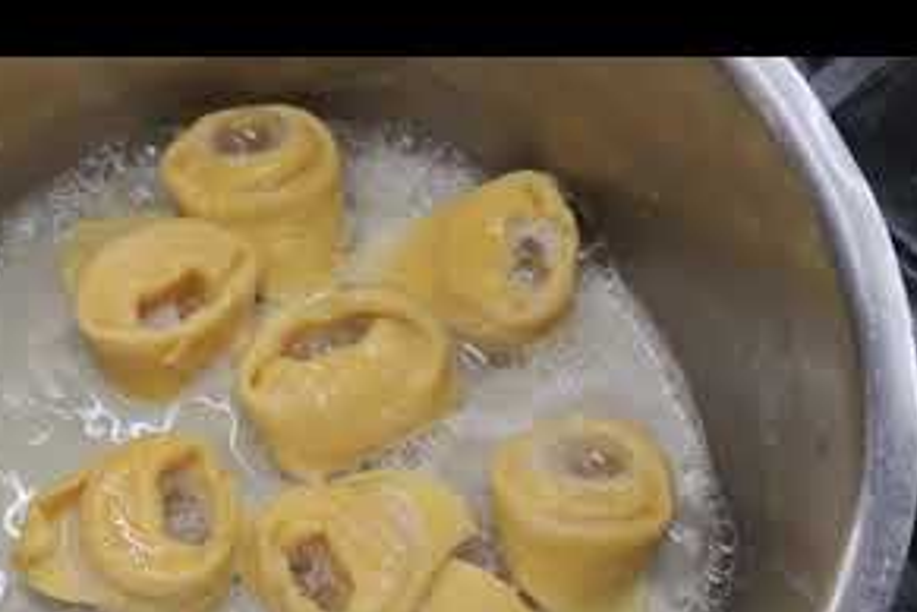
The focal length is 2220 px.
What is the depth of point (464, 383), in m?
0.408
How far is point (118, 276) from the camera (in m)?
0.398
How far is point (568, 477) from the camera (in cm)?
37.7
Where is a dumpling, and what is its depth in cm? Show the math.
Pixel: (354, 559)
Opposite edges: (263, 600), (464, 503)
Apparent size = sqrt((464 - 263)^2 + (600 - 503)^2) = 223 px
True size: about 3.8 cm
Depth = focal length * true size / apparent size = 2220 * 3.8 / 223 = 37.8 cm
